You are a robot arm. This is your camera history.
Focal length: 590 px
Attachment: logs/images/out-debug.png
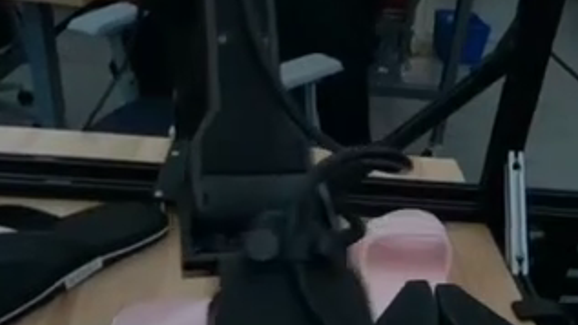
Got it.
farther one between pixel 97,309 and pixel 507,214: pixel 507,214
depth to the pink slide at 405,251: 64cm
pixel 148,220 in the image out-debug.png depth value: 69cm
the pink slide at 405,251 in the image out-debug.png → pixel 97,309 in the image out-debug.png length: 32cm
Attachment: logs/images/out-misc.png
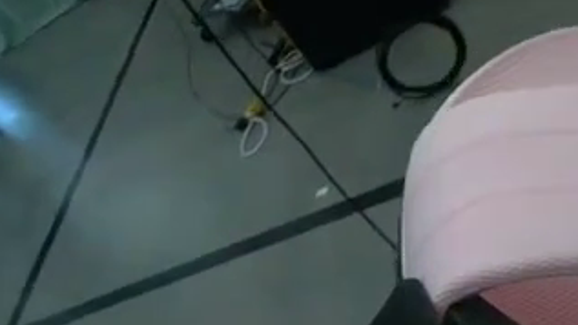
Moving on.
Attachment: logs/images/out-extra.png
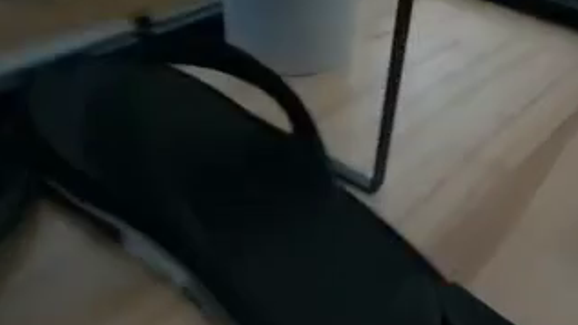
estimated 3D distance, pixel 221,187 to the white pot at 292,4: 16cm
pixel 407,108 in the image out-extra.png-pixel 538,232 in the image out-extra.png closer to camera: pixel 538,232 in the image out-extra.png
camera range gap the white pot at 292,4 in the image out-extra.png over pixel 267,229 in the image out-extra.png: 13cm
